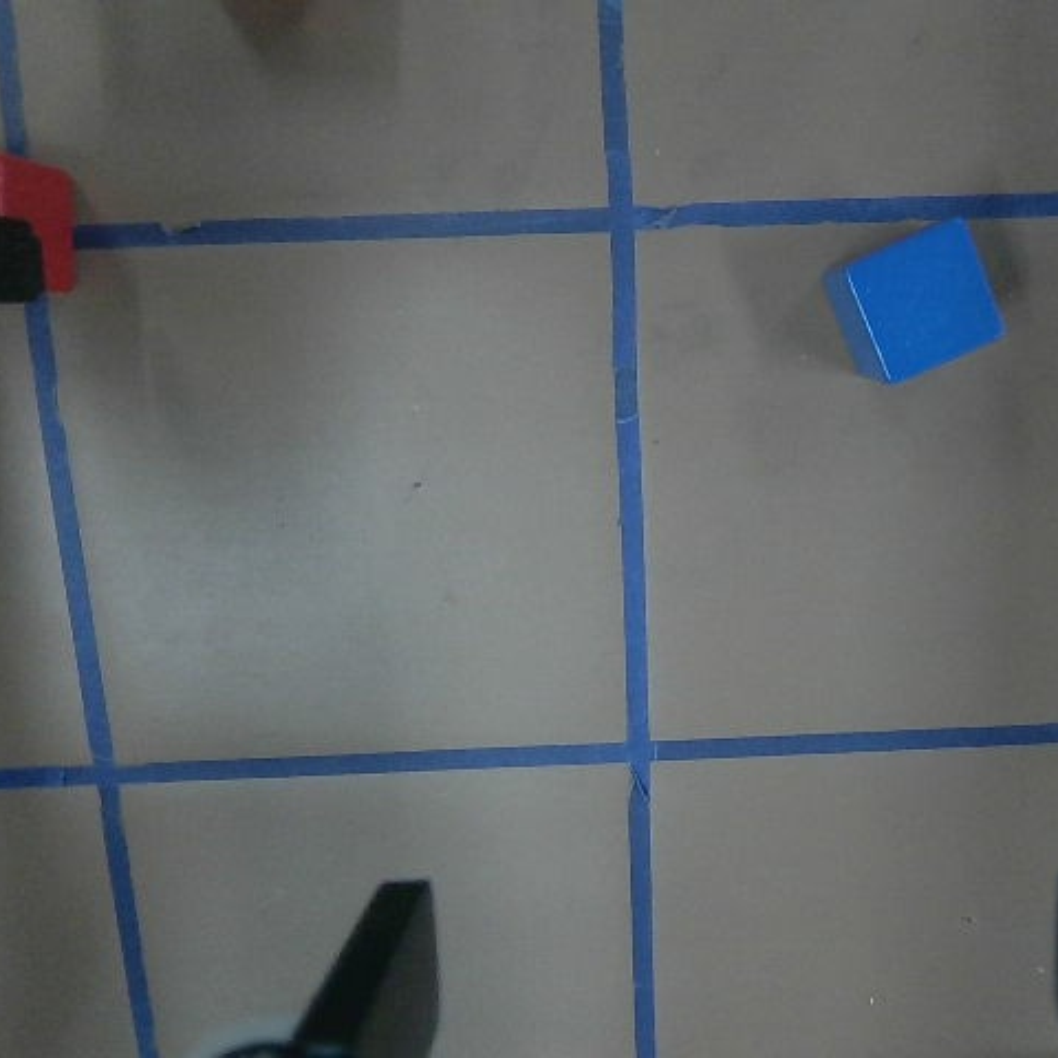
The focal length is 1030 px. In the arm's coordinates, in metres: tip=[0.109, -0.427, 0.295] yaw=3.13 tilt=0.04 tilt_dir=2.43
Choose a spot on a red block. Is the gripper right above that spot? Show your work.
Red block: pixel (1, 186)
Where the gripper would land: (670, 565)
Offset right in the image ~ -0.243 m
Offset up in the image ~ 0.157 m
Image right, in the arm's axes = (cos(yaw), sin(yaw)) = (cos(3.13), sin(3.13)) = (-1.000, 0.012)
Image up, in the arm's axes = (-sin(yaw), cos(yaw)) = (-0.012, -1.000)
Move = offset right * image right + offset up * image up = -0.243 * (-1.000, 0.012) + 0.157 * (-0.012, -1.000) = (0.241, -0.160) m
Target = tip + move = (0.109, -0.427) + (0.241, -0.160) = (0.350, -0.587) m
Distance to move = sqrt(0.241**2 + (-0.160)**2) = 0.289 m
Lined up (within 0.02 m)? 0.289 >= 0.02, so no
